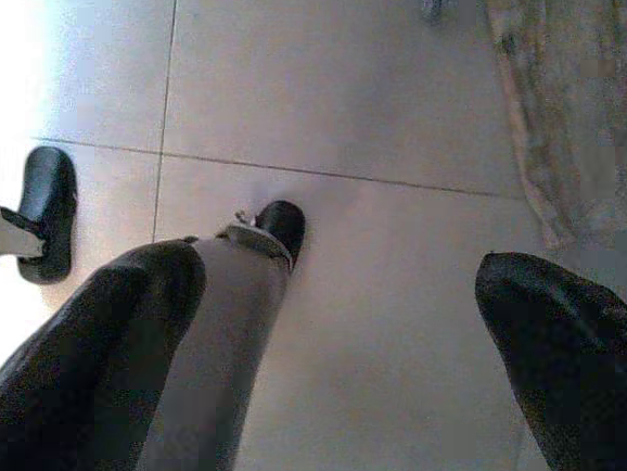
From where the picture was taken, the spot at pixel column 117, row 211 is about 0.606 meters away.
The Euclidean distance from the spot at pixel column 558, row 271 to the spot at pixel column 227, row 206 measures 0.553 meters.
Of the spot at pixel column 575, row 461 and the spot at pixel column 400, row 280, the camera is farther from the spot at pixel column 400, row 280.
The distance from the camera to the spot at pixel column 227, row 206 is 0.607 meters.
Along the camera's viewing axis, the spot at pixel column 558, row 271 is 0.081 meters out.
